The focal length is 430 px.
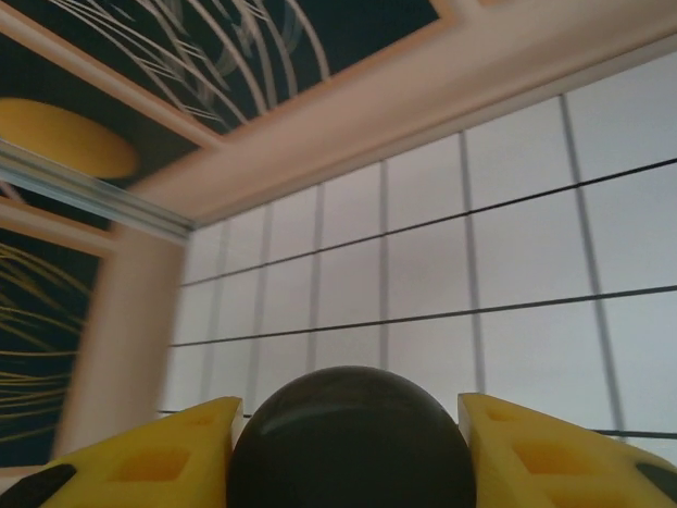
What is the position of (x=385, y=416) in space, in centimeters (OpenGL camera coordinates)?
(0.9, -3.0, -7.8)

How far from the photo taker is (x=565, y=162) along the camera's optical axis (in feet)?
1.26

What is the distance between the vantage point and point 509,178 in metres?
0.41

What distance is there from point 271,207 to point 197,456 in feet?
1.92

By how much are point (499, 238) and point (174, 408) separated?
1.713 ft

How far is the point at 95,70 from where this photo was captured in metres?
0.46

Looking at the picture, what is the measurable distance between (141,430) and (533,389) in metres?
0.34

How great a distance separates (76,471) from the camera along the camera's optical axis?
6.2 cm

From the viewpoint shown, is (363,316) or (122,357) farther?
(122,357)

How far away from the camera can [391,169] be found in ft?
1.68

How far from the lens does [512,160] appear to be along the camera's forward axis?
0.42 metres

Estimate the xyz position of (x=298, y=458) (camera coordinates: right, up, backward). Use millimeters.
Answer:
(-7, -37, -78)

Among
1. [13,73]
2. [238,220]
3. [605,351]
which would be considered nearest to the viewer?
[605,351]

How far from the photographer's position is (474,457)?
0.258 ft

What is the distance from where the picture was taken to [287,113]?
511 millimetres

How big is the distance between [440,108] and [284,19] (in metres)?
0.20

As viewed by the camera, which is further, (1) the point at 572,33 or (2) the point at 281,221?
(2) the point at 281,221
